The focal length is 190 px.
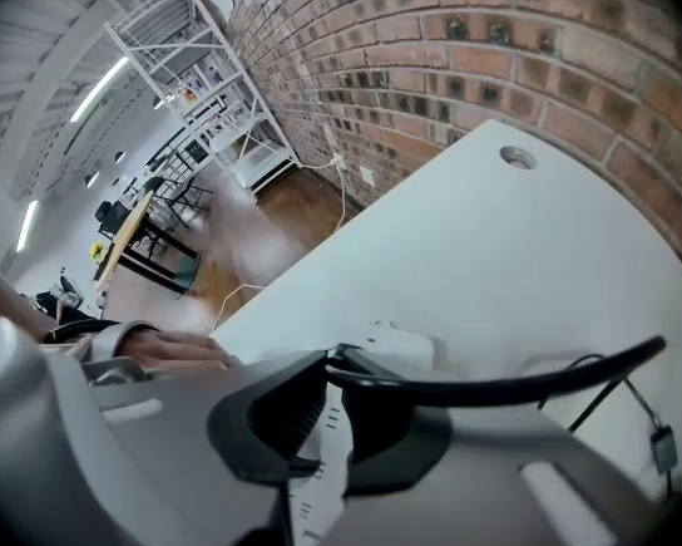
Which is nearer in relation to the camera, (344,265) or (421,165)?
(344,265)

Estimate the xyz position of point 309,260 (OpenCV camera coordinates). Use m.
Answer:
(-0.039, -0.015, 0.225)

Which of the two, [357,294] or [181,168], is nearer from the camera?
[357,294]

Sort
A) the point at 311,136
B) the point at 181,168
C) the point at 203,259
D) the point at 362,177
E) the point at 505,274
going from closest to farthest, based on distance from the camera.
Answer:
the point at 505,274
the point at 362,177
the point at 311,136
the point at 203,259
the point at 181,168

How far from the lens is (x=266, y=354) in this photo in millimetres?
189

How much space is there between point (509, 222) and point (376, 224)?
151 mm

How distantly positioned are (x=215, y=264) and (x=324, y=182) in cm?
123.6

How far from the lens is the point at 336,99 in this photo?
0.545 metres

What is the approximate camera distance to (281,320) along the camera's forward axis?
0.661ft

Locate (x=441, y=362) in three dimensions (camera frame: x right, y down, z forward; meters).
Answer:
(0.082, 0.073, 0.138)

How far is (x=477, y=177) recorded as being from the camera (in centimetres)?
19.5

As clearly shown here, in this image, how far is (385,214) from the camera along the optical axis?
8.54 inches

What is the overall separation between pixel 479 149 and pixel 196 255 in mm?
2333

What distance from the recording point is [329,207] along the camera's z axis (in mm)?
1349

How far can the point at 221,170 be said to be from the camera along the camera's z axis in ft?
8.421

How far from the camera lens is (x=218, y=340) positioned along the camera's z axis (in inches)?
8.58

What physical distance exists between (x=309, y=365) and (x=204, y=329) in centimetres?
166.2
